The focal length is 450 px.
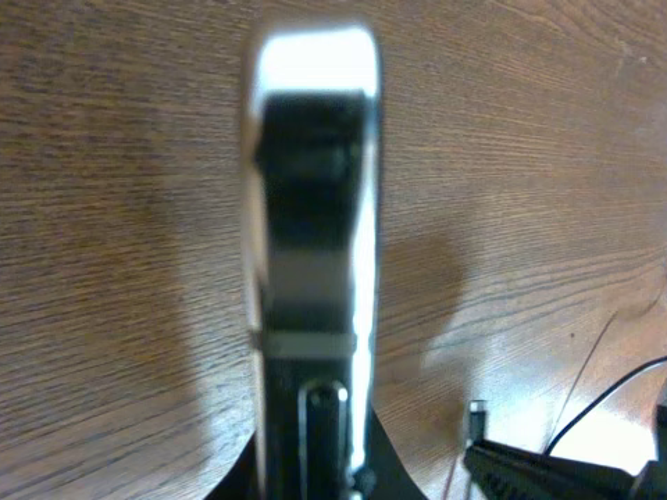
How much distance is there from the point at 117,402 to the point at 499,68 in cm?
20.1

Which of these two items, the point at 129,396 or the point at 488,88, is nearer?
the point at 129,396

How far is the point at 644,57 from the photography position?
0.305 m

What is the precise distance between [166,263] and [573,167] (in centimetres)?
25.0

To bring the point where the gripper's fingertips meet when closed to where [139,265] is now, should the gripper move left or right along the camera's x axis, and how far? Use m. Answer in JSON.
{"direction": "left", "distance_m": 0.052}

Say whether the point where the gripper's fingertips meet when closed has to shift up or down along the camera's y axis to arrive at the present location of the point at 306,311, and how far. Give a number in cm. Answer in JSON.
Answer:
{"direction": "up", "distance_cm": 2.7}

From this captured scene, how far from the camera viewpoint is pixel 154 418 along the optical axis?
137 millimetres

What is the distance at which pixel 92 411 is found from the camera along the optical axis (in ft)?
0.408

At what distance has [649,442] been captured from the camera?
65.8cm

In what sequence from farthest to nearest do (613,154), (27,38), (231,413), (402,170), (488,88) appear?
1. (613,154)
2. (488,88)
3. (402,170)
4. (231,413)
5. (27,38)

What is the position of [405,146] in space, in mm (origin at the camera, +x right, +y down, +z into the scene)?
(28, -41, 178)

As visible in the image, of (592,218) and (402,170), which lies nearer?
(402,170)

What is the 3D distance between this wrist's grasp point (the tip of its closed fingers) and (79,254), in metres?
0.073

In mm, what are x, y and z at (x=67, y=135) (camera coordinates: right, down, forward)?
(-63, -27, 105)

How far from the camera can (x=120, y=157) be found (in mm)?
113

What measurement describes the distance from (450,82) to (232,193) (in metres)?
0.107

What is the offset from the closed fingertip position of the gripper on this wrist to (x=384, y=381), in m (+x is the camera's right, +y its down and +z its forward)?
(0.025, 0.026, 0.112)

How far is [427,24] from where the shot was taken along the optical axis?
170 mm

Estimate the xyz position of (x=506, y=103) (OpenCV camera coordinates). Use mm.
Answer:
(82, -70, 214)

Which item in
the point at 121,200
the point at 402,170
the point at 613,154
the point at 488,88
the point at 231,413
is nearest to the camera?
the point at 121,200

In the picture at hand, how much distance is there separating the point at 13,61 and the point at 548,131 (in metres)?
0.241

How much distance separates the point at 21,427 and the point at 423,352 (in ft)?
0.537

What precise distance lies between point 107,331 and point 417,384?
15.3cm

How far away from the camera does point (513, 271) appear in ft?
0.849

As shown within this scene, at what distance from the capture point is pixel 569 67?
244 millimetres

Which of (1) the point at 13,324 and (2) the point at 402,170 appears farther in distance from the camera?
(2) the point at 402,170

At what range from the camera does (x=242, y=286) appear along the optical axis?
5.75 inches
